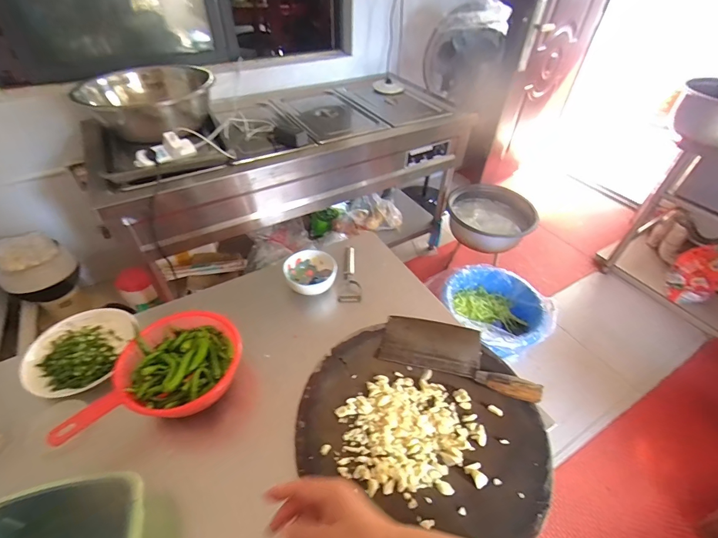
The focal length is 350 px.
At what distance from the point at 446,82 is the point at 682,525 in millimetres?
2005

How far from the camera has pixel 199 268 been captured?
1538 mm

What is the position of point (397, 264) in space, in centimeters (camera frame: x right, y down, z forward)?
(9.3, -1.2, 84.0)

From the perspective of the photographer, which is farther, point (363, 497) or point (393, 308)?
point (393, 308)

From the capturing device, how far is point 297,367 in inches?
26.57

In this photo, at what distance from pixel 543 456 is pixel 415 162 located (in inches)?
48.76

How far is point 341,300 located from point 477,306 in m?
0.84

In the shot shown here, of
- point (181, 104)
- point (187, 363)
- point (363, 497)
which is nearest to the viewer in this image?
point (363, 497)

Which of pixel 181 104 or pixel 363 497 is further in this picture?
pixel 181 104

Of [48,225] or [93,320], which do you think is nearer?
[93,320]

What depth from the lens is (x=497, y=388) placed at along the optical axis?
567mm

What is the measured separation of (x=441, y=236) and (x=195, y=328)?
1.58 meters

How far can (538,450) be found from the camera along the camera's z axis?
0.52m

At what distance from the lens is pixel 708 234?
1724mm

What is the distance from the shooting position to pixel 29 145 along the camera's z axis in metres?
1.38

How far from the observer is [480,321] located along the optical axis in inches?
51.35

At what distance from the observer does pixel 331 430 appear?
0.53 m

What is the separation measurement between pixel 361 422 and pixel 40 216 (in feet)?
5.50

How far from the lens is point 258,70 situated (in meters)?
1.58

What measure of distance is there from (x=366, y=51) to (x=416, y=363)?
1.64m

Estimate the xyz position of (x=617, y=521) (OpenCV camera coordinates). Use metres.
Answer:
(0.880, 0.858, 1.185)

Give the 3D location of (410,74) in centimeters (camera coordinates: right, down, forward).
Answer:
(25.8, -97.8, 174.9)

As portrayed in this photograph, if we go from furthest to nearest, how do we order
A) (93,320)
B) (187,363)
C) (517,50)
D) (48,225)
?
1. (517,50)
2. (48,225)
3. (93,320)
4. (187,363)
